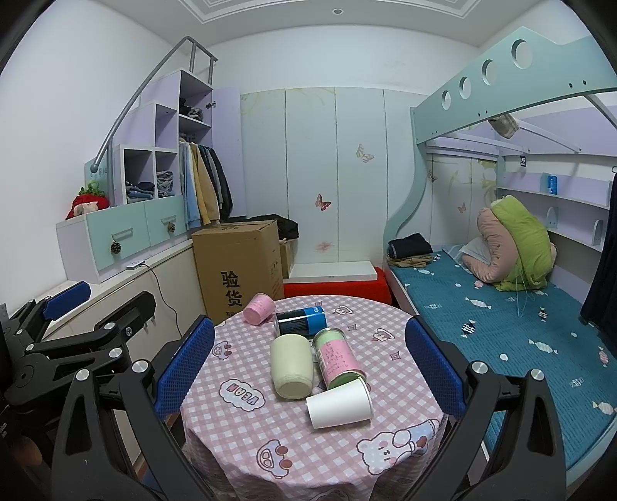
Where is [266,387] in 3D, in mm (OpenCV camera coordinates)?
(-76, 249, 379)

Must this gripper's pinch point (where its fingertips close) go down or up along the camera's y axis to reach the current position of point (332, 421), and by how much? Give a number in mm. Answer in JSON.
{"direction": "down", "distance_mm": 204}

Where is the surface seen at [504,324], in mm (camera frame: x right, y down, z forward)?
(938, 351, 806)

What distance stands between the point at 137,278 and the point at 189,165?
803mm

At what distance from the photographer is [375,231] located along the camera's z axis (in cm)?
188.1

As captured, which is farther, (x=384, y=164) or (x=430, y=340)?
(x=384, y=164)

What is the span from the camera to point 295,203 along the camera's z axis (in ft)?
6.117

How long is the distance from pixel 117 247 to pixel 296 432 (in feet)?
3.210

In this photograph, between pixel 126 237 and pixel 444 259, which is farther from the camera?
pixel 444 259

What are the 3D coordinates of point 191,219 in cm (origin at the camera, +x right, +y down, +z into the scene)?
(-72.3, -19.2, 134.1)

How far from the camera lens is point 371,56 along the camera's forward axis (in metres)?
1.480

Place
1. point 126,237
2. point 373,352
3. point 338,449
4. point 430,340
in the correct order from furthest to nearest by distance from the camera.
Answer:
point 126,237 > point 373,352 > point 338,449 > point 430,340

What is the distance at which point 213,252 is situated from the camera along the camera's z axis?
4.090 feet

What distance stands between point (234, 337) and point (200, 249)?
2.824 feet

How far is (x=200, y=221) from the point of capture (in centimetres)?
138.4

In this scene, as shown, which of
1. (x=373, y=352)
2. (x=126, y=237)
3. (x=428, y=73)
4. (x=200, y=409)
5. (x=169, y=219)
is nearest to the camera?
(x=200, y=409)

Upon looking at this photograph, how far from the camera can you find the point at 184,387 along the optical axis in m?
0.074

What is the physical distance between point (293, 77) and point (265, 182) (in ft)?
3.088

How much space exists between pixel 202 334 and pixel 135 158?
141.5 cm

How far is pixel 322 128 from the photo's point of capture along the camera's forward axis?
66.49 inches

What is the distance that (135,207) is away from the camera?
0.908 metres

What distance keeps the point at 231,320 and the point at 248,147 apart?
1563 millimetres

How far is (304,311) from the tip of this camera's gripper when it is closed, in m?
0.407

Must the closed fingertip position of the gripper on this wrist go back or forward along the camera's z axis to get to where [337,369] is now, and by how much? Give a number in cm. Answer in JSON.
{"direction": "forward", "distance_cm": 21.1}

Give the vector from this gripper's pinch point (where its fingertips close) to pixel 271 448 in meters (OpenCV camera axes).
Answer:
(-0.055, 0.248, 0.122)

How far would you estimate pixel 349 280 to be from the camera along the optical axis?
1651 millimetres

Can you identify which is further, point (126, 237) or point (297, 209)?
point (297, 209)
